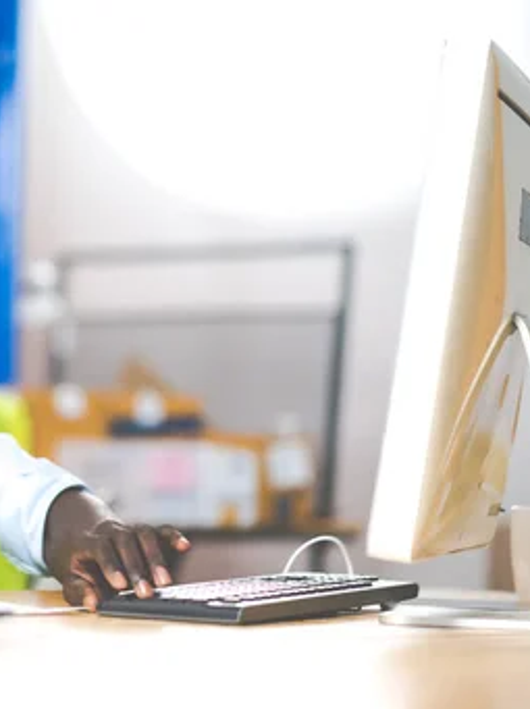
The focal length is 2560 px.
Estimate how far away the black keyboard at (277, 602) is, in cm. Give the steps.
Opposite edges: (101, 614), (419, 586)
Physical size ~ 28.2 cm
Size in the image = sqrt((419 - 101)**2 + (614 - 586)**2) = 319 px
Distance from the camera = focal length * physical size / size in the image = 2560 * 28.2 / 319 = 226.3 cm
